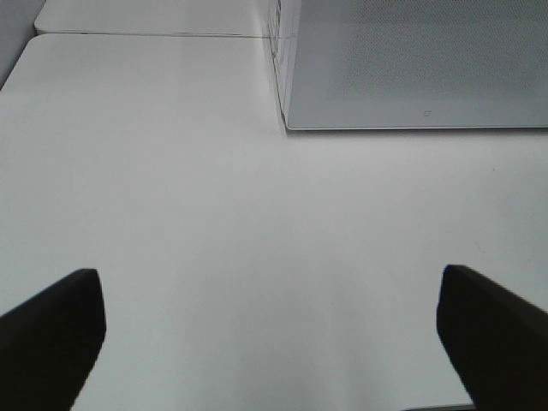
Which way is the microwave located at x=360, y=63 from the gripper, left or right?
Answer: right
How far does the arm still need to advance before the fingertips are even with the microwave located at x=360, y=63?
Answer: 0.382 m
